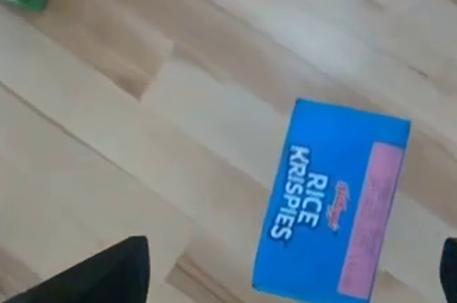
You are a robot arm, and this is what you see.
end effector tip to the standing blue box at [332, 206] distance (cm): 5
